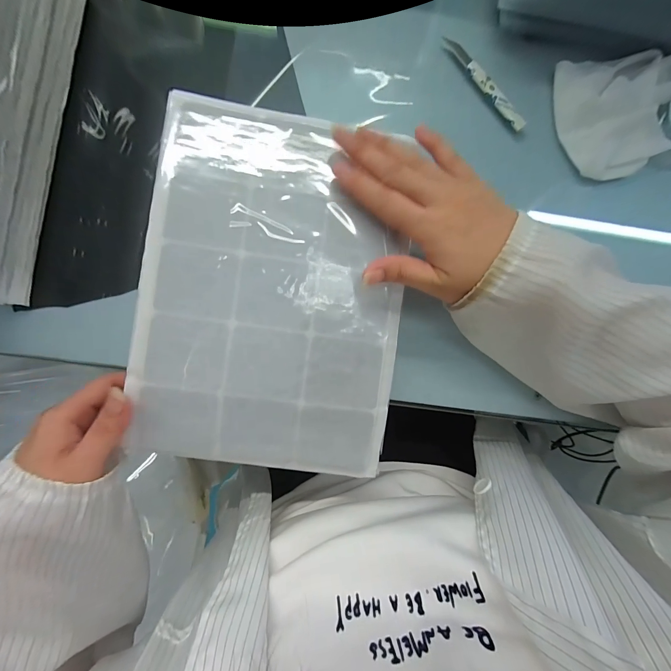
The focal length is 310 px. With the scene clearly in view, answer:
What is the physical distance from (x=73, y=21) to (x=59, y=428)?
32.3cm

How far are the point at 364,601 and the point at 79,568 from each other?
0.192 metres

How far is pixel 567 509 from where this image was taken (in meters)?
0.250

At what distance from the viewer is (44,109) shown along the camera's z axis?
9.63 inches

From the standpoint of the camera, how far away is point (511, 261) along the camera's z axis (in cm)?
19.4

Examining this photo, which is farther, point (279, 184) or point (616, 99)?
point (616, 99)

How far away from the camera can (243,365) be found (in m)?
0.232

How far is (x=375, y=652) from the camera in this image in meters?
0.178

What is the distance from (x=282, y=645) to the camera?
0.178m

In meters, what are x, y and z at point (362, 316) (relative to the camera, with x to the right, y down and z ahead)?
(0.021, -0.015, 0.238)

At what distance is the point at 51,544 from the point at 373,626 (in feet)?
0.687

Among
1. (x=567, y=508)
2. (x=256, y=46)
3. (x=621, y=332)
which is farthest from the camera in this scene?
(x=256, y=46)

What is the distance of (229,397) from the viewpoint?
0.231 metres

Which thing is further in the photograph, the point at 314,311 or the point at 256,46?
the point at 256,46

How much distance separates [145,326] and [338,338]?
0.142m

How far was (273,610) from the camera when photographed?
19.3cm

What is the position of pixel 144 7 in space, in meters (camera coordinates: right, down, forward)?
(-0.207, -0.355, 0.336)

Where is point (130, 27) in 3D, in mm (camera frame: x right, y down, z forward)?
(-212, -320, 322)

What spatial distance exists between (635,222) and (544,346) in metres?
0.888

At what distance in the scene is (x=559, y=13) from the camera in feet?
0.886

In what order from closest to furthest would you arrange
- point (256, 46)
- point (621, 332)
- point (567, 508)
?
point (621, 332)
point (567, 508)
point (256, 46)

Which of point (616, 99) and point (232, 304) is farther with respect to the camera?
point (616, 99)

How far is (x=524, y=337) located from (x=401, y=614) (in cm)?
20.1
